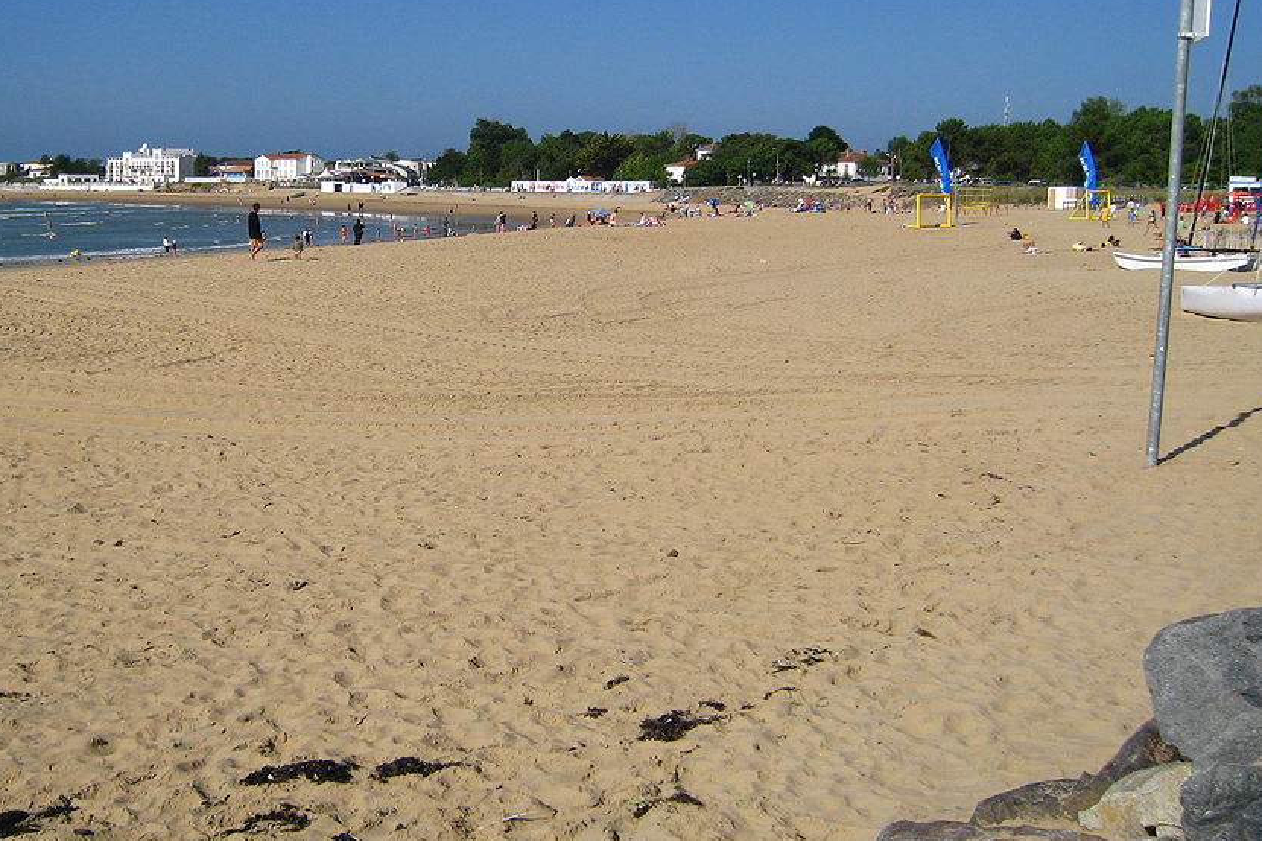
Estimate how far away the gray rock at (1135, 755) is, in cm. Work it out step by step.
Edges: (1105, 784), (1164, 737)
Physical size ≈ 24.8 cm
Apparent size = √((1164 - 1105)² + (784 - 737)²) = 75 px
Focal length ≈ 1140 px
Depth = focal length × physical size / apparent size = 1140 × 24.8 / 75 = 377.0 cm
